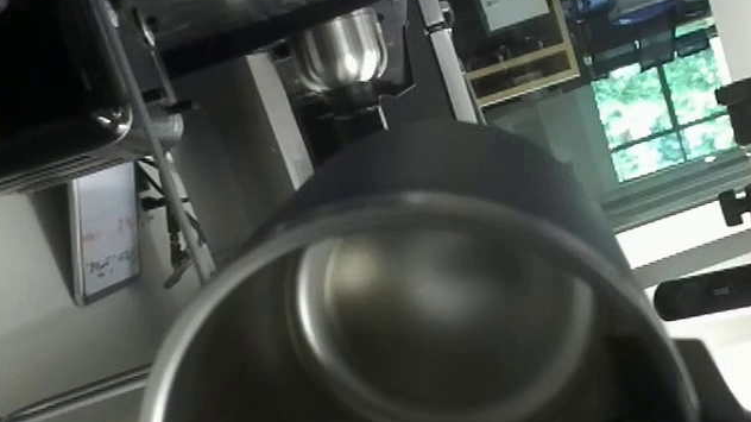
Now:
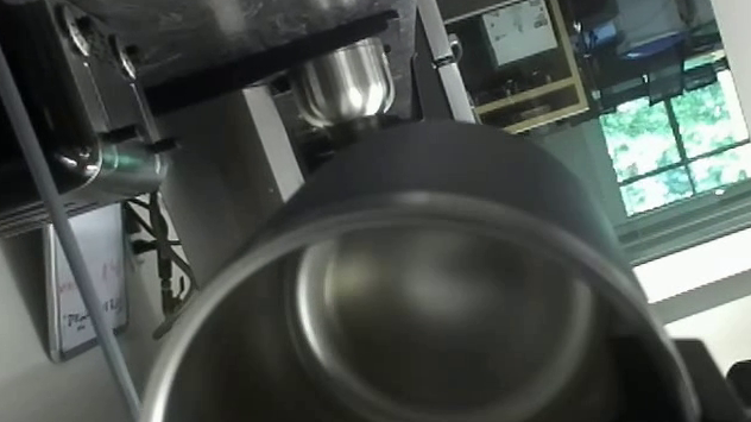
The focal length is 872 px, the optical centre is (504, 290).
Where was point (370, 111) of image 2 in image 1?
[364, 76]
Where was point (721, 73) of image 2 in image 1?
[713, 39]
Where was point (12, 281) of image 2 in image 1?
[40, 230]
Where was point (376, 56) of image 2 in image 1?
[370, 25]
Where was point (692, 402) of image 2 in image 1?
on the gripper
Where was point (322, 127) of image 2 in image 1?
[320, 91]
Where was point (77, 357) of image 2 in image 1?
[98, 301]
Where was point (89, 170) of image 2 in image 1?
[120, 128]
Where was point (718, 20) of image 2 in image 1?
out of view
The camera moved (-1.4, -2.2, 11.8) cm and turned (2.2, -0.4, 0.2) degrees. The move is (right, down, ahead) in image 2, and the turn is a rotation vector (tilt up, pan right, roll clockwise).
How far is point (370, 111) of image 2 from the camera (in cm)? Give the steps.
In image 1: (364, 76)
Lens distortion: small
Without the rotation = (364, 76) rotated by (-2.2, 0.4, -0.2) degrees = (371, 112)
Shift in x = 371 - 370 = 1 px, too small to triangulate
Estimated depth: about 147.1 cm
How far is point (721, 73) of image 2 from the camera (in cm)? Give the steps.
In image 1: (713, 39)
Lens distortion: small
Without the rotation = (713, 39) rotated by (-2.2, 0.4, -0.2) degrees = (716, 74)
Shift in x = 716 - 721 = -5 px, too small to triangulate
Estimated depth: about 485.2 cm
